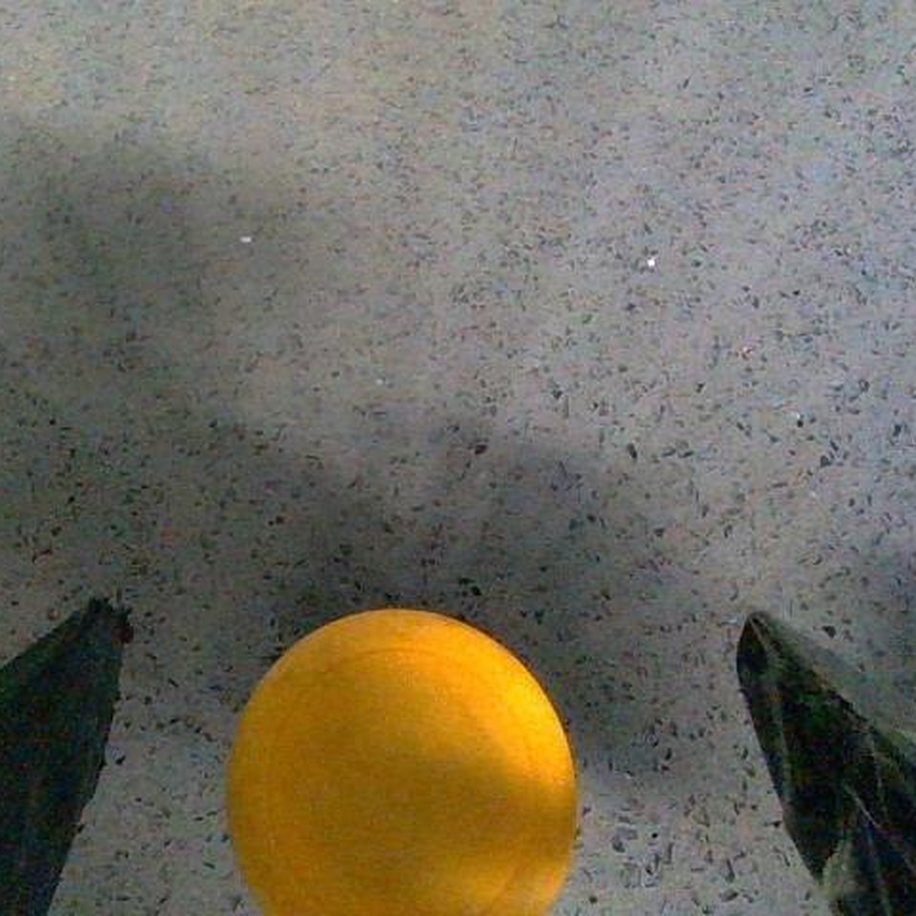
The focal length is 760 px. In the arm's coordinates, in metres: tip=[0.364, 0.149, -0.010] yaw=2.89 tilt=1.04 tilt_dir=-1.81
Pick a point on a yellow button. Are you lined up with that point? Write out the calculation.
Yellow button: pixel (401, 764)
Where the gripper would land if lowered straight down: (421, 629)
Error right in the picture ≈ -0.004 m
Error up in the picture ≈ -0.020 m
Picture right, in the arm's axes = (cos(yaw), sin(yaw)) = (cos(2.89), sin(2.89)) = (-0.969, 0.249)
Picture up, in the arm's axes = (-sin(yaw), cos(yaw)) = (-0.249, -0.969)
Move = error right × picture right + error up × picture up = -0.004 × (-0.969, 0.249) + (-0.020) × (-0.249, -0.969) = (0.009, 0.018) m
Goal = tip + move = (0.364, 0.149) + (0.009, 0.018) = (0.373, 0.167) m
Distance to move = √(0.009² + 0.018²) = 0.02012 m
Lined up (within 0.02 m)? 0.02012 ≥ 0.02, so no
